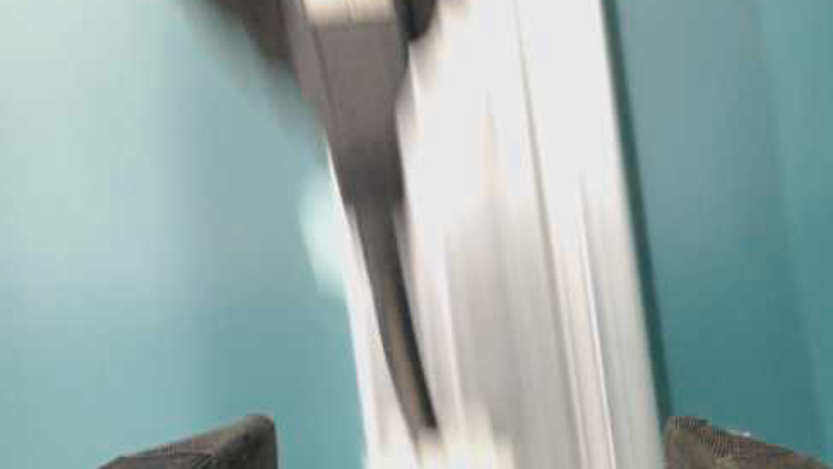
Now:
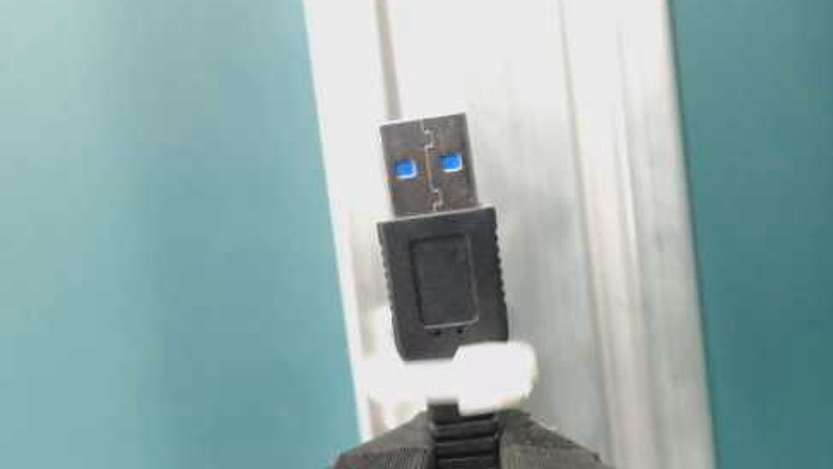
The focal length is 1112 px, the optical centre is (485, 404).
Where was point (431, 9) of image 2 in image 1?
out of view
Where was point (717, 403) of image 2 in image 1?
[631, 117]
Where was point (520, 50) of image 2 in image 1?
out of view
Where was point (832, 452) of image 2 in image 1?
[732, 157]
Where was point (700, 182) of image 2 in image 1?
out of view
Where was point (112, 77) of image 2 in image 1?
out of view
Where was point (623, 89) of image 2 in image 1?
out of view
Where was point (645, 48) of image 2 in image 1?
out of view
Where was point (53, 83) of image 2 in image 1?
out of view
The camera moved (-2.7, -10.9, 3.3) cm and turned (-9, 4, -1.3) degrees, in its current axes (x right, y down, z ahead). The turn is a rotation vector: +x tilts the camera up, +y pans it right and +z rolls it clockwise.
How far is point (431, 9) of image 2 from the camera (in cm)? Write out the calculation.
Same point in image 1: out of view, so can't triangulate
Estimated depth ~ 20.1 cm
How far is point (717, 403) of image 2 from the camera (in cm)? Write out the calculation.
Same point in image 1: (631, 117)
Lens distortion: small
With the camera's turn undone = (631, 117) rotated by (9, -4, 1.3) degrees = (567, -73)
Parallax in y = -73 - 403 = -476 px
Pixels from centre = -73 - 404 = -477 px
Depth = (focal length * move down - pixels from centre * move ahead) / parallax = (1112 * (-10.9) - (-477) * 3.3) / (-476) = (-12120.8 - (-1574.1)) / (-476) = -10546.7 / (-476) = 22.2 cm
